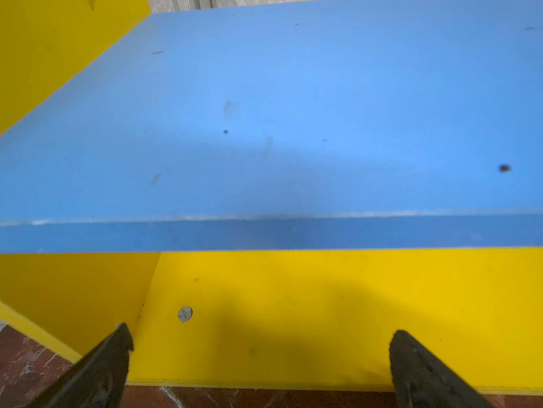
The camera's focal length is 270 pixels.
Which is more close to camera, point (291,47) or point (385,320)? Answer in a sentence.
Point (291,47) is nearer the lens.
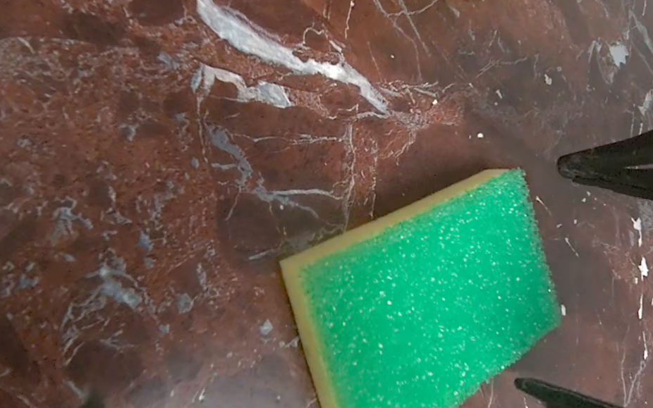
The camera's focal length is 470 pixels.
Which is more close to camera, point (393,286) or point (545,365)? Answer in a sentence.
Point (393,286) is nearer the lens.
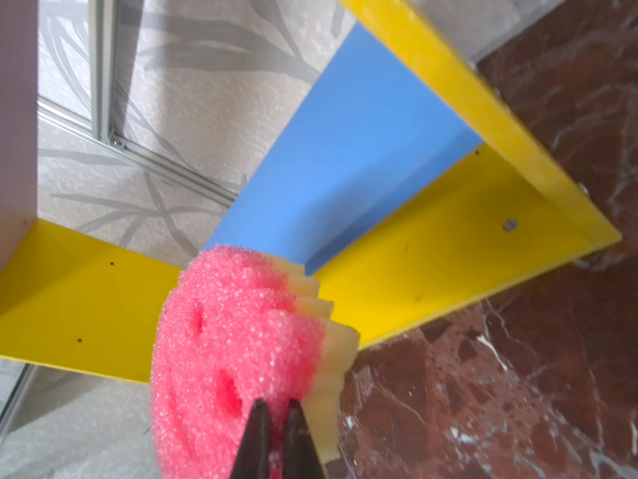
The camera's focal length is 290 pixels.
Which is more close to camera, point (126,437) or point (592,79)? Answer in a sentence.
Point (592,79) is nearer the lens.
